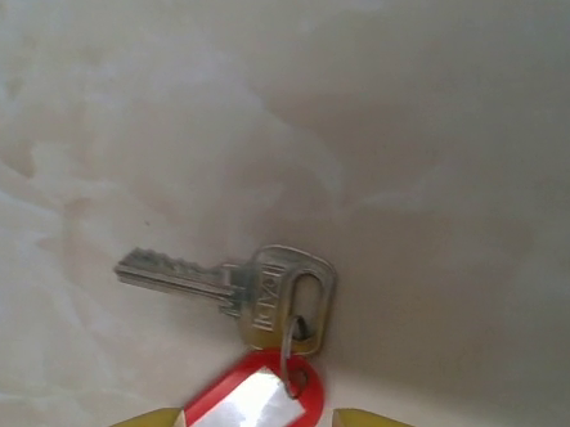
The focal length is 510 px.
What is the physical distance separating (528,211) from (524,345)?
0.090 feet

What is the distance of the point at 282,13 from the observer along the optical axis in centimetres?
11.2

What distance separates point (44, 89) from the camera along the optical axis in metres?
0.126

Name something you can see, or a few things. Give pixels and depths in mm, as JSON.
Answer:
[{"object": "red tag", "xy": [255, 413], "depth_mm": 115}, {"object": "keys", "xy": [230, 282], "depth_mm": 117}]

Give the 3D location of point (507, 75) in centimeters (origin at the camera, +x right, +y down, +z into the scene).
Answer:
(4.4, -2.7, 10.4)

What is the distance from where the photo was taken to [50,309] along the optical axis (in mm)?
129

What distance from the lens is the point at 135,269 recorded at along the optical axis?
0.403ft

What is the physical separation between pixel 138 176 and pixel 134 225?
12 mm

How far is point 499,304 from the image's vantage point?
10.6cm

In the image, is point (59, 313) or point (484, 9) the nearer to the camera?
point (484, 9)

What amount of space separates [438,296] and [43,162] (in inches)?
3.97

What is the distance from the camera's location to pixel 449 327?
0.354 feet

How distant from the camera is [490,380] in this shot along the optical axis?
107 mm

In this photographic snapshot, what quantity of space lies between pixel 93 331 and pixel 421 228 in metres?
0.084

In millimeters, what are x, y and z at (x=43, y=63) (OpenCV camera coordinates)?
(-61, -38, 125)

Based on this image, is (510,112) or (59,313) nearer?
(510,112)

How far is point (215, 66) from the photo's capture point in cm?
11.6
